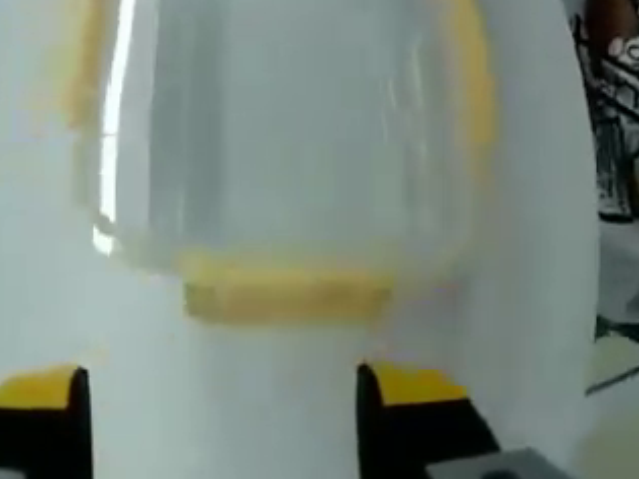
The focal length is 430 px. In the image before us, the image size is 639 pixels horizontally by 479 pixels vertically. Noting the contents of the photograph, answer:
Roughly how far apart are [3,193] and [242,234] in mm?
128

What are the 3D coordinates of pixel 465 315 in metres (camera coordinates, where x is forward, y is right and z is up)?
(0.212, 0.077, -0.041)

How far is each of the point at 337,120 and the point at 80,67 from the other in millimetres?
136

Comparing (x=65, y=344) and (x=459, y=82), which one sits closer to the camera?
(x=65, y=344)

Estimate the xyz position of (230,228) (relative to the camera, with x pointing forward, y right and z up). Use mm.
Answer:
(194, -41, 5)

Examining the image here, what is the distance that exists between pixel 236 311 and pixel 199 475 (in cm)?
9.2

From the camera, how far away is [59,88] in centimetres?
18.0

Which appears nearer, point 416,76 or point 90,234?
point 90,234

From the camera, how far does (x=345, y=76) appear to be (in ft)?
0.665

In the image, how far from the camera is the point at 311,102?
20.0 centimetres

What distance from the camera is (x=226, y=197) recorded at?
0.194m

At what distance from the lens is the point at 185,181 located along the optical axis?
19.1 cm

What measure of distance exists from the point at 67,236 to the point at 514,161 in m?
0.236

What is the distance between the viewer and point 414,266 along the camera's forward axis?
0.681 ft

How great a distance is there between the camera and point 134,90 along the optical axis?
0.612ft

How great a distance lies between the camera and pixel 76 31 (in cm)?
18.1

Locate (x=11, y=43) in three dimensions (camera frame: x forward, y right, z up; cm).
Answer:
(17.5, -16.9, 10.7)

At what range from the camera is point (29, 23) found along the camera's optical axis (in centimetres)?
17.6

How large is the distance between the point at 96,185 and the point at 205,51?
0.087 meters

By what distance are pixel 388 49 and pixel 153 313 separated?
177 mm
